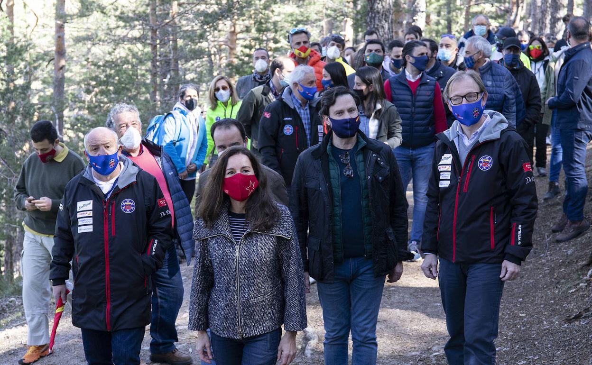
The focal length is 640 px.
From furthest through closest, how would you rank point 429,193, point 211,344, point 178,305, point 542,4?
point 542,4 > point 178,305 > point 429,193 > point 211,344

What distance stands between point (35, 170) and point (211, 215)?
3.36 metres

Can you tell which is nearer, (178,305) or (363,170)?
(363,170)

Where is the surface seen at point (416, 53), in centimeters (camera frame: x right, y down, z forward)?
(141, -150, 743)

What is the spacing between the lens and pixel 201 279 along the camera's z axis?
378cm

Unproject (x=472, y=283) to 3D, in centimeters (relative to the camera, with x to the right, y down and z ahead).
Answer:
(113, 64, 407)

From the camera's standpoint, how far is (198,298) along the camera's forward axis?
378cm

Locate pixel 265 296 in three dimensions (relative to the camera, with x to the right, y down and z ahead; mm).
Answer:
(-175, 651, 3652)

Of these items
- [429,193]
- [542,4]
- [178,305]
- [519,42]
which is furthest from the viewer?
[542,4]

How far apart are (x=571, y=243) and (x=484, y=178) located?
4215mm

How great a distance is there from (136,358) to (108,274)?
66cm

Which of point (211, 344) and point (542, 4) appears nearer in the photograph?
point (211, 344)

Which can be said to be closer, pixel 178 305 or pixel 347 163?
pixel 347 163

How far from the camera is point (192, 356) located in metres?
6.11

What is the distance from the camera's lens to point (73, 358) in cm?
641

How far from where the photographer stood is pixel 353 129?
14.1 ft

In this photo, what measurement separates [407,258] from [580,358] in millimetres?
1678

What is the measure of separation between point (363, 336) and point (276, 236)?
1117 mm

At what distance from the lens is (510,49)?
909cm

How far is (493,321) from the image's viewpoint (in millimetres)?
4020

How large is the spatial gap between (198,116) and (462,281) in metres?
4.73

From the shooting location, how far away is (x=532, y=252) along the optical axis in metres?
8.00

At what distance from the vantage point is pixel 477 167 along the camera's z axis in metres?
4.09
